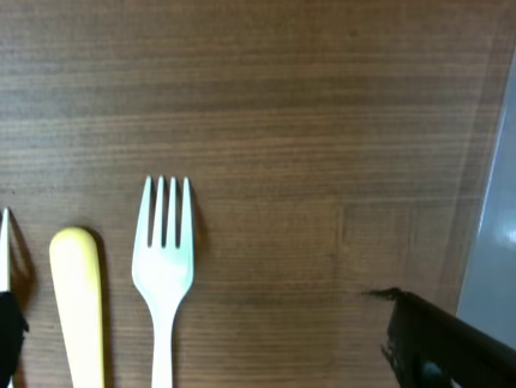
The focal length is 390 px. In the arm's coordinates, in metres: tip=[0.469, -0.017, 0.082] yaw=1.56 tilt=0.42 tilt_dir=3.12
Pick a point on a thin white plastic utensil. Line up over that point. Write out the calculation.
Thin white plastic utensil: at (163, 262)
Spot straight below the gripper: (204, 235)
Gap right in the image ≈ -0.019 m
Gap up in the image ≈ -0.011 m
Image right, in the arm's axes = (cos(yaw), sin(yaw)) = (cos(1.56), sin(1.56)) = (0.011, 1.000)
Image up, in the arm's axes = (-sin(yaw), cos(yaw)) = (-1.000, 0.011)
Move = gap right × image right + gap up × image up = -0.019 × (0.011, 1.000) + (-0.011) × (-1.000, 0.011) = (0.011, -0.019) m
Goal = tip + move = (0.469, -0.017) + (0.011, -0.019) = (0.480, -0.036) m
Length of the move = √(0.011² + (-0.019)²) = 0.022 m
Lined up before moving (within 0.02 m)? 0.022 ≥ 0.02, so no
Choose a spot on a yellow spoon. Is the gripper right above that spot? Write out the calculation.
Yellow spoon: at (72, 244)
Spot straight below the gripper: (204, 235)
Gap right in the image ≈ -0.061 m
Gap up in the image ≈ -0.004 m
Image right, in the arm's axes = (cos(yaw), sin(yaw)) = (cos(1.56), sin(1.56)) = (0.011, 1.000)
Image up, in the arm's axes = (-sin(yaw), cos(yaw)) = (-1.000, 0.011)
Move = gap right × image right + gap up × image up = -0.061 × (0.011, 1.000) + (-0.004) × (-1.000, 0.011) = (0.003, -0.061) m
Goal = tip + move = (0.469, -0.017) + (0.003, -0.061) = (0.472, -0.078) m
Length of the move = √(0.003² + (-0.061)²) = 0.061 m
Lined up (within 0.02 m)? 0.061 ≥ 0.02, so no
